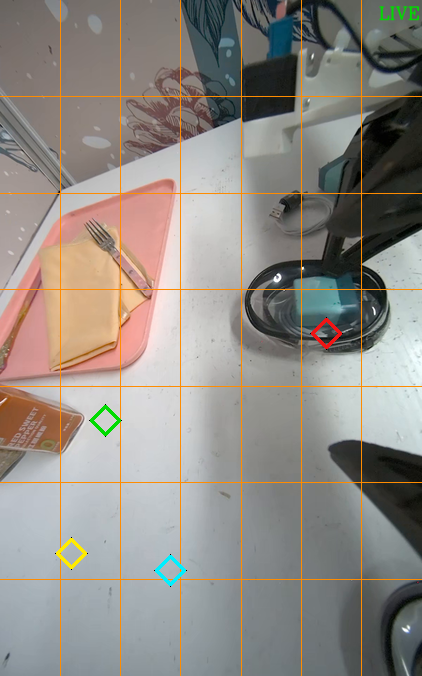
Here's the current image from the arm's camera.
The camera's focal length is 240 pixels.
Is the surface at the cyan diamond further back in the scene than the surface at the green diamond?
nope
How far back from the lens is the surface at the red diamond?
18.9 centimetres
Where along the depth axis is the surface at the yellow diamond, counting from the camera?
19.6 centimetres
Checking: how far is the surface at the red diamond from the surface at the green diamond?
21.5 centimetres
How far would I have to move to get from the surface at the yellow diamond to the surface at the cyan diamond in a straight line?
8.5 centimetres
